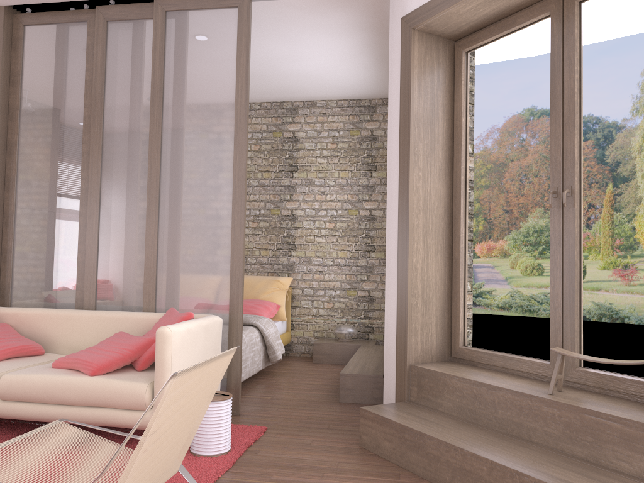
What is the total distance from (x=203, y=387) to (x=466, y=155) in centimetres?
250

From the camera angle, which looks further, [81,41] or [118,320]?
[81,41]

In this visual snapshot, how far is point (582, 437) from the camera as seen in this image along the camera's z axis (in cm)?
262

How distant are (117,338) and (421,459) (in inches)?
81.9

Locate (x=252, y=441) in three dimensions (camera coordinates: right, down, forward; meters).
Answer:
(-0.44, 1.26, 3.51)

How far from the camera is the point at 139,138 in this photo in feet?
14.7

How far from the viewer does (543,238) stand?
130 inches

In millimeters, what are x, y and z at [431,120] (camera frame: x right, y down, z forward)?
(758, -842, 3877)

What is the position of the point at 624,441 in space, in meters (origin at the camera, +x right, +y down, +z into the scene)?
(1.33, 0.88, 2.45)

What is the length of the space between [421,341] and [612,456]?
145cm

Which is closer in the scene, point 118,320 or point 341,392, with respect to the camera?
point 118,320

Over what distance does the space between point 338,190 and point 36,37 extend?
3637 millimetres

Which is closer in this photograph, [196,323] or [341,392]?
[196,323]

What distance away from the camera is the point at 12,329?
4153mm

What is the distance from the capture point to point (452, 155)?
3968 mm

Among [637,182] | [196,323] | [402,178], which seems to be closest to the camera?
[637,182]

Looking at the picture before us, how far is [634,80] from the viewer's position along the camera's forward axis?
2859mm

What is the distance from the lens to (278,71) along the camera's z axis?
6081 mm

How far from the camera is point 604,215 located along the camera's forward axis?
117 inches

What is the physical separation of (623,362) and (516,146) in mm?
1452

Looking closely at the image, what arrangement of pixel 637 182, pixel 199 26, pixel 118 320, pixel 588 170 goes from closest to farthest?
pixel 637 182 → pixel 588 170 → pixel 118 320 → pixel 199 26

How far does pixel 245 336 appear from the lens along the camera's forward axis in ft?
16.8

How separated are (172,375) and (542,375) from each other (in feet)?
7.55
